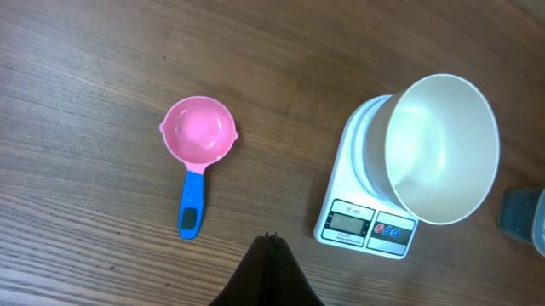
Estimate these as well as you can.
Pixel (x=93, y=110) appears at a camera distance of 29.1 cm.
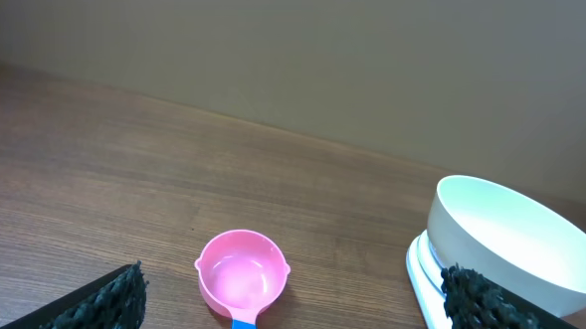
Pixel (x=442, y=234) appears at a camera distance of 30.4 cm.
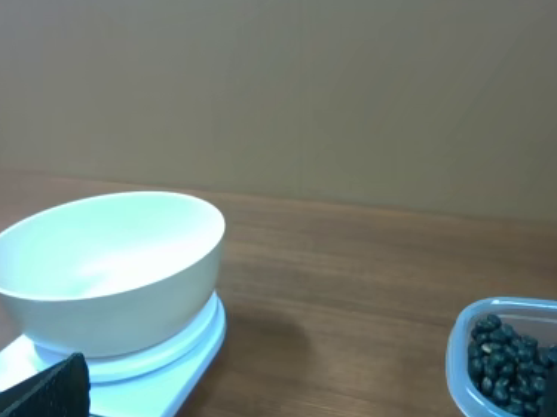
Pixel (x=498, y=248) appears at a camera distance of 51.6 cm.
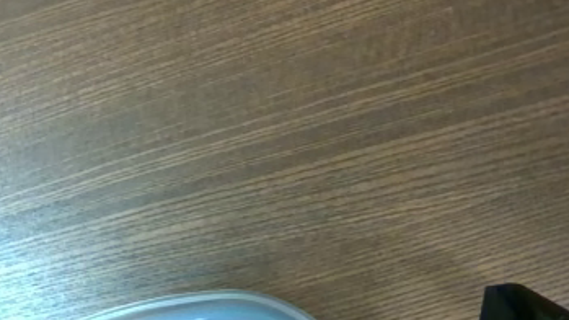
Pixel (x=264, y=245) appears at a camera distance of 25.5 cm.
